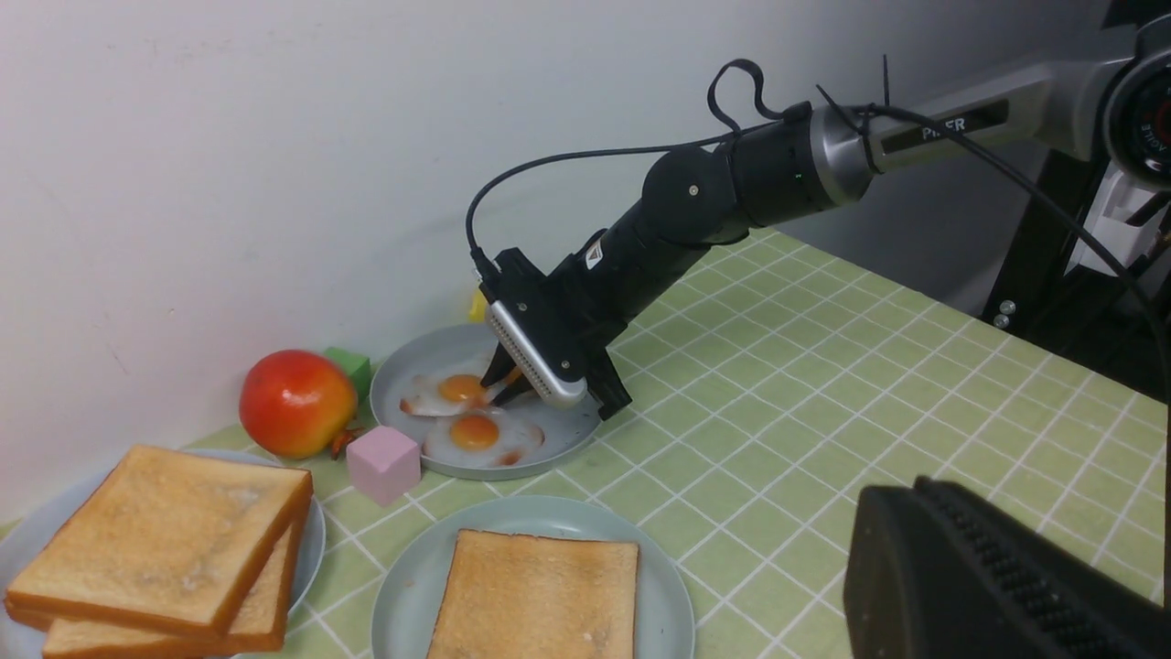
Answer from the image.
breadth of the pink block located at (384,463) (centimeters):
5.1
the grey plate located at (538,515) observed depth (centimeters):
57.8
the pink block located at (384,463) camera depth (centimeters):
56.3
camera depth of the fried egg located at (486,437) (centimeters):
63.4
